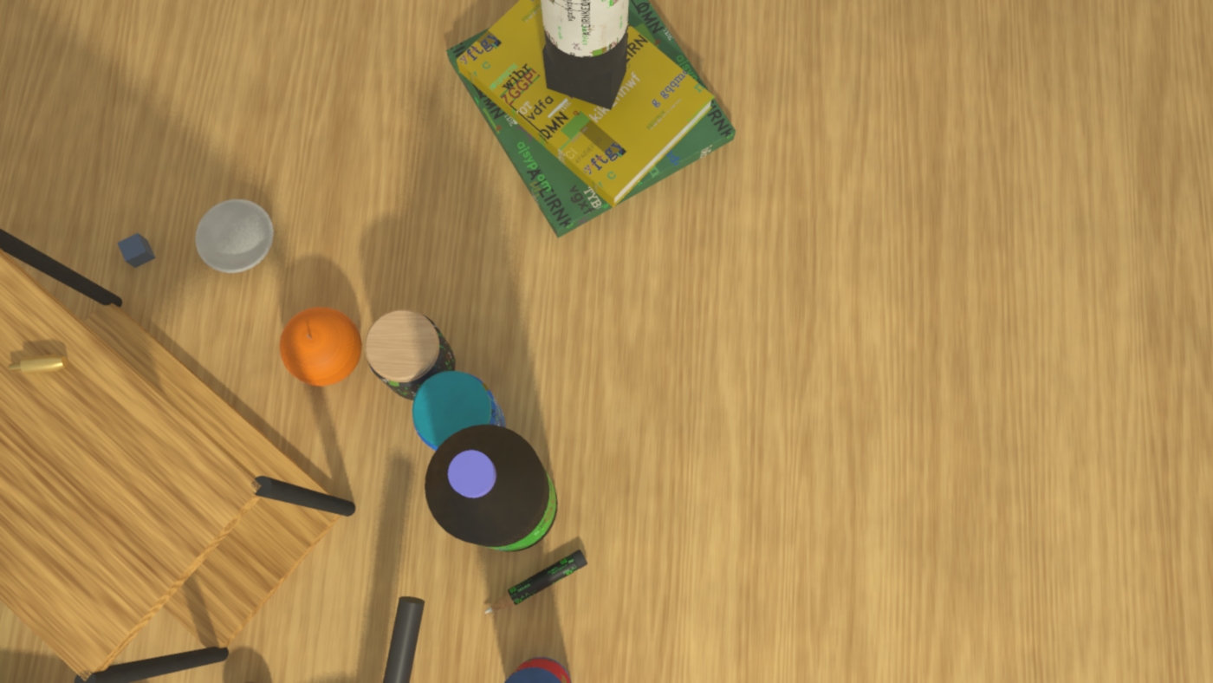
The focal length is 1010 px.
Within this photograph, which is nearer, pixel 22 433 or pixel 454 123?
pixel 22 433

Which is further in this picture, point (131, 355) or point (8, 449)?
point (131, 355)

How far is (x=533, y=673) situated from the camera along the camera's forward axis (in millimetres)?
807

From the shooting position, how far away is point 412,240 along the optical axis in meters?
1.027

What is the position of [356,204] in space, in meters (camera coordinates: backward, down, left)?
(-1.036, -0.141, 0.257)

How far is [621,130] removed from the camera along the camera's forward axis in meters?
1.004

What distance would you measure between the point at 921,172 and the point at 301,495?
2.259 feet

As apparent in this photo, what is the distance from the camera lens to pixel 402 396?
975 mm

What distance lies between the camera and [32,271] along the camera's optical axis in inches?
40.07

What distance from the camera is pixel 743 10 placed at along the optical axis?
3.567 ft

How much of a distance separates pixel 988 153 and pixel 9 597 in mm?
962

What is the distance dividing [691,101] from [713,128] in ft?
0.127

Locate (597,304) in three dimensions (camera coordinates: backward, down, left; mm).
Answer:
(-1012, -37, 9)

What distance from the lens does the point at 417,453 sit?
978mm

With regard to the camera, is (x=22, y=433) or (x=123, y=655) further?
(x=123, y=655)

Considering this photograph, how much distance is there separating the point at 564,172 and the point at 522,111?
0.073 m

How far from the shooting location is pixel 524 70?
3.340ft
